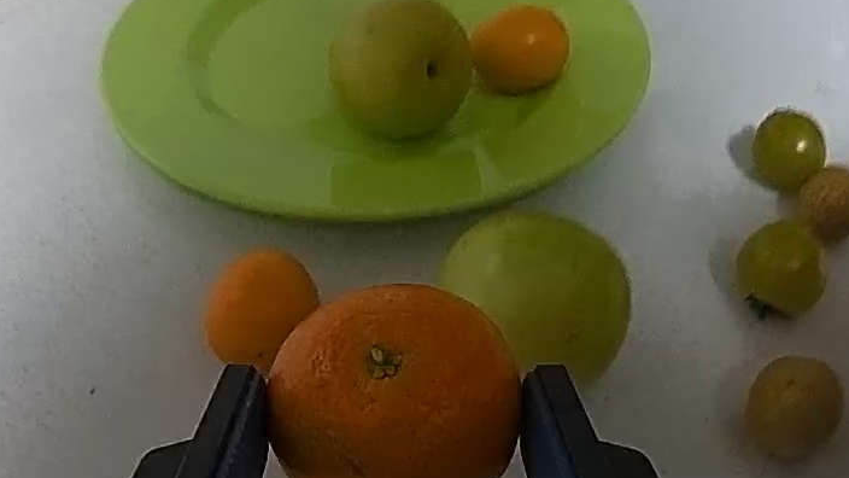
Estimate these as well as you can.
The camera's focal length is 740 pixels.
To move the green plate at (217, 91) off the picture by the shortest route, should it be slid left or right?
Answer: left
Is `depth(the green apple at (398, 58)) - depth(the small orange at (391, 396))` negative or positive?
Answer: positive
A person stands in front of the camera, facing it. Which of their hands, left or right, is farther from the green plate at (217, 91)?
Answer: left
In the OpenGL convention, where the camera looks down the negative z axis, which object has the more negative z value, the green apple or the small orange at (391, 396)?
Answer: the green apple
